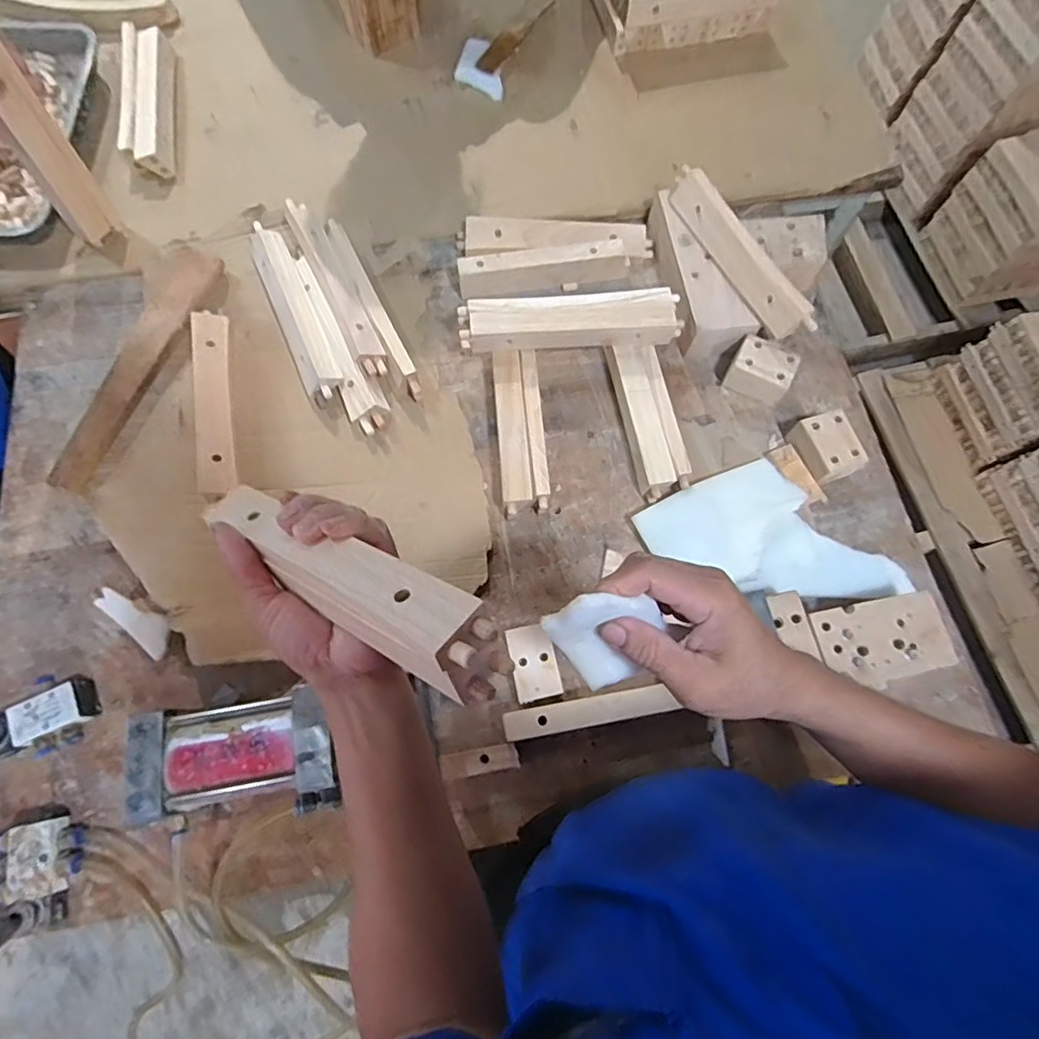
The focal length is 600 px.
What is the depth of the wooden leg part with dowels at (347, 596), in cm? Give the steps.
Edges: (221, 498), (505, 674)
Real size ≈ 21.3 cm
Apparent size = √((505 - 221)² + (674 - 498)²) = 334 px
Depth = focal length · real size / apparent size = 600 · 21.3 / 334 = 38.3 cm
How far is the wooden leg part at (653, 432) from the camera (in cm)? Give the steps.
Edges: (629, 345), (666, 493)
Real size ≈ 19.1 cm
Apparent size = √((666 - 629)² + (493 - 345)²) = 153 px
Depth = focal length · real size / apparent size = 600 · 19.1 / 153 = 74.9 cm
